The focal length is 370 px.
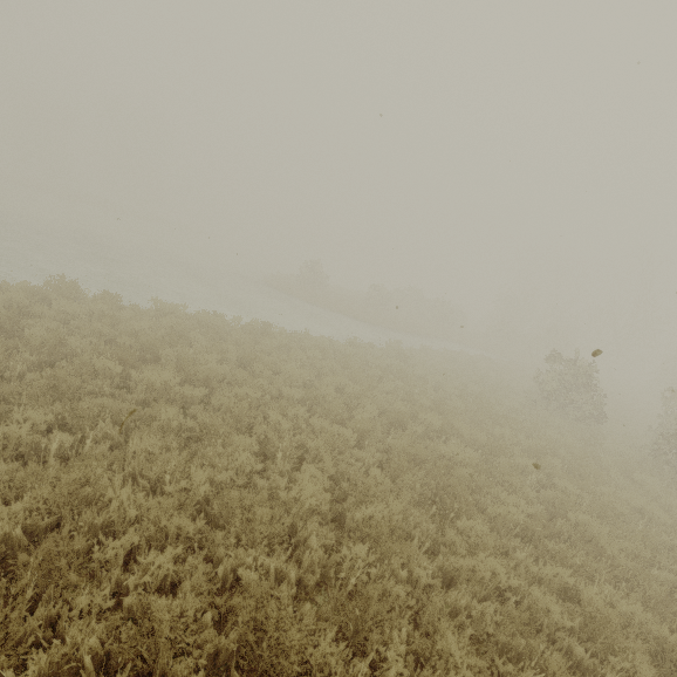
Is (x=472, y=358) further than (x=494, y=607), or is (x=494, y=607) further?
(x=472, y=358)

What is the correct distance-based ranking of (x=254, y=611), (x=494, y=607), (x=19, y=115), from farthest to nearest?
(x=19, y=115)
(x=494, y=607)
(x=254, y=611)

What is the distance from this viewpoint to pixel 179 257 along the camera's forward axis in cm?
3012

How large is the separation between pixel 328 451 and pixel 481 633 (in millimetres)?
3356

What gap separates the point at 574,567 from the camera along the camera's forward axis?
218 inches

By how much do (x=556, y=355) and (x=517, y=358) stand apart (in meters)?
17.3

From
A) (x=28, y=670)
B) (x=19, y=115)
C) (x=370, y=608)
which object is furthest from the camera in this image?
(x=19, y=115)

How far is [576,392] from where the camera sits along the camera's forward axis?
15716mm

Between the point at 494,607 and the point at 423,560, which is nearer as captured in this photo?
the point at 494,607

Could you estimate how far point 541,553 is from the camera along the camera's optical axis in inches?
229

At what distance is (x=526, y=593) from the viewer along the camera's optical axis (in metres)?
5.00

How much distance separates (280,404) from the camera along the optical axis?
309 inches

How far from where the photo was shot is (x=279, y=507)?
5.22 meters

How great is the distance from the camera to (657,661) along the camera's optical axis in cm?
492

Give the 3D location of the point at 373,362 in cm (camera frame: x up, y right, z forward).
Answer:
(-96, 134, 1447)

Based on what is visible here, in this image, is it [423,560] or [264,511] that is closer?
[264,511]

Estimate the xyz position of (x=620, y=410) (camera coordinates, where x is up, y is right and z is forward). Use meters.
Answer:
(-4.01, 15.53, 20.49)

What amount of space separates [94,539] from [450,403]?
10.6 m

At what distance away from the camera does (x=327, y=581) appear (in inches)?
180
